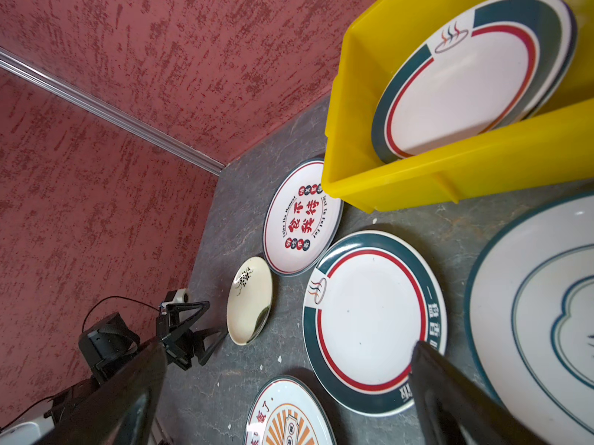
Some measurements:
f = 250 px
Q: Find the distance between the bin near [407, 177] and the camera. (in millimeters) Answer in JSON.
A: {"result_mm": 216}
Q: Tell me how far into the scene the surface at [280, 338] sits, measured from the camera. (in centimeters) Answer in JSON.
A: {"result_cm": 40.1}
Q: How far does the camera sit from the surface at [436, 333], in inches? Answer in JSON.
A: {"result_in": 9.1}
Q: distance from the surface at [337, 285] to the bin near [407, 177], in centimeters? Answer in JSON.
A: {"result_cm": 17.4}
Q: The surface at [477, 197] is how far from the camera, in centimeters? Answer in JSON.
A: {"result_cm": 25.4}
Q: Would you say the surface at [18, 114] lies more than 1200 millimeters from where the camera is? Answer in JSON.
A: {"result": false}
